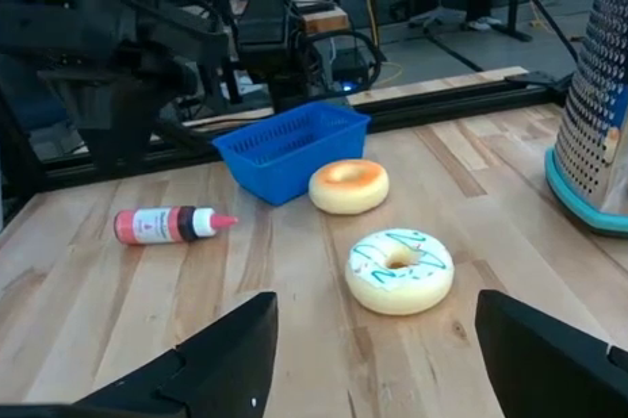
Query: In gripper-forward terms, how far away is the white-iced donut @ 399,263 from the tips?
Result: approximately 0.220m
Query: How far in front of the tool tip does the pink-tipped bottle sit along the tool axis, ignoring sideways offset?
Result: approximately 0.305m
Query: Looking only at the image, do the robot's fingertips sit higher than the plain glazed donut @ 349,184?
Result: no
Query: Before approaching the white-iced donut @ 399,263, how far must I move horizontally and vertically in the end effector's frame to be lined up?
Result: right 0.032m, down 0.081m
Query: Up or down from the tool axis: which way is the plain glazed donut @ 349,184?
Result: down
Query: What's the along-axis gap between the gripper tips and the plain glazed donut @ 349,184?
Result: approximately 0.331m
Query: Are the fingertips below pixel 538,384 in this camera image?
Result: no
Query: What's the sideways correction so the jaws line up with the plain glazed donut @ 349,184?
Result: left 0.006m
